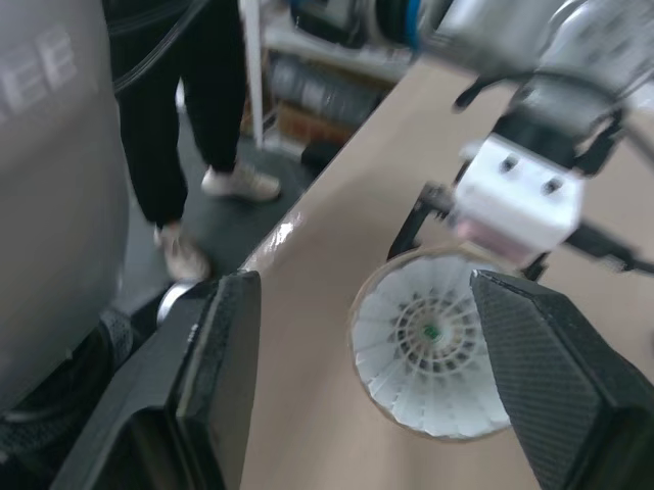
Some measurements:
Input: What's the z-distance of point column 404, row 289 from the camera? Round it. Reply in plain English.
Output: 0.15m, roughly.
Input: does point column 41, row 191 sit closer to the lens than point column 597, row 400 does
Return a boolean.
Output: false
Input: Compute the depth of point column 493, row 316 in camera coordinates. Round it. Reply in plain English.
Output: It's roughly 0.09m from the lens.
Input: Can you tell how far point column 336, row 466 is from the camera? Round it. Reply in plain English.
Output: It's 0.21m away.
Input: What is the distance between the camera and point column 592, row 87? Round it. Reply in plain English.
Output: About 0.18m from the camera.
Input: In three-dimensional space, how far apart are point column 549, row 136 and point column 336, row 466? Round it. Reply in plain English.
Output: 0.20m or so.
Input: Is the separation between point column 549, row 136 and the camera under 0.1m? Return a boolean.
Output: false
